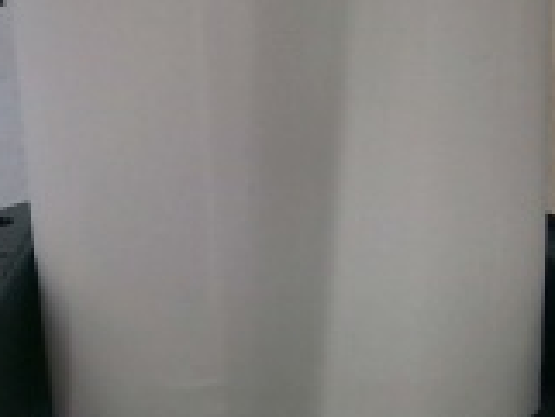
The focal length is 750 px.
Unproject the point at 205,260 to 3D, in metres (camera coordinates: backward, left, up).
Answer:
(-0.073, 0.007, -0.005)

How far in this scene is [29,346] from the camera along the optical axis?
0.269ft

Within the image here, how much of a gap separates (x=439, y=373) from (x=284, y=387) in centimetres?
1.6

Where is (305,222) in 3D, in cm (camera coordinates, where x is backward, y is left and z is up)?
(-7.3, -0.2, -0.1)

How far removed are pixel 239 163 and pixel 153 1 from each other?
0.017m

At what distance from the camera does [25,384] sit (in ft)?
0.263

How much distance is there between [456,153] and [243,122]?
22 mm

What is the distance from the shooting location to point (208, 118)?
0.236ft

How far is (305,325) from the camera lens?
0.074 meters

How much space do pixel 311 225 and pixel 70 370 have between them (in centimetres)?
3.2

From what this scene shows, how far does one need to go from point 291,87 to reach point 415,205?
1.7 centimetres

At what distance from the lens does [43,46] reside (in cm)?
7.5

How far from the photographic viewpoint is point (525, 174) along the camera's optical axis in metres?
0.081

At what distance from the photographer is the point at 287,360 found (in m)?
0.074

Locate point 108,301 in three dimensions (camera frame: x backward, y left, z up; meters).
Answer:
(-0.076, 0.018, -0.010)

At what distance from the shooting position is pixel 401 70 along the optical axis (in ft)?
0.242

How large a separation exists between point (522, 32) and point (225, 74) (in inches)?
1.20

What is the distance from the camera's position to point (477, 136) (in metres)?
0.077
